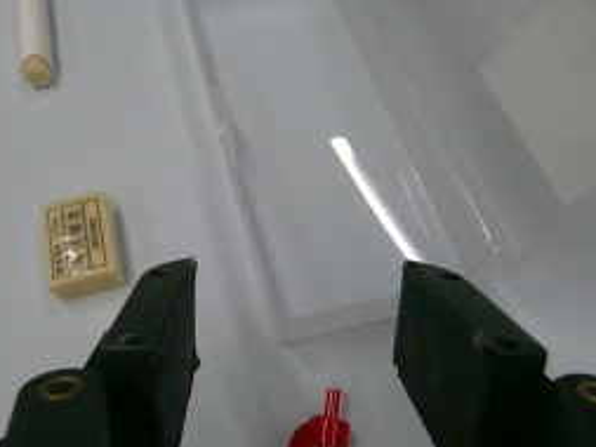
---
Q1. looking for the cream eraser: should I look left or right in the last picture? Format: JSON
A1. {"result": "left"}

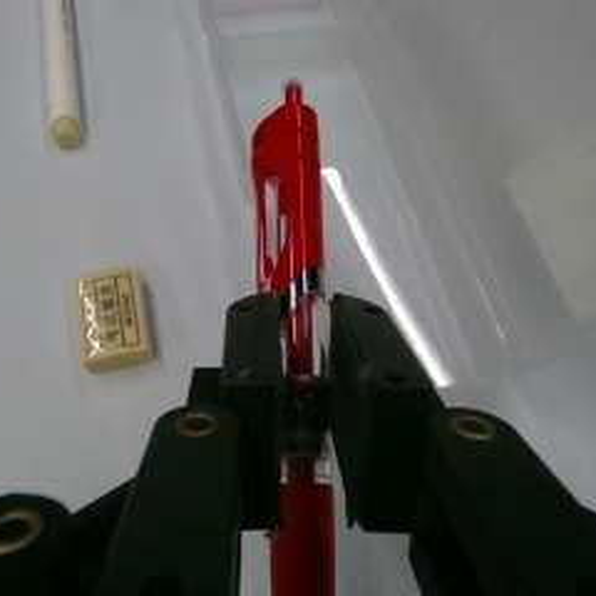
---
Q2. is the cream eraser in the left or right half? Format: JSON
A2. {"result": "left"}

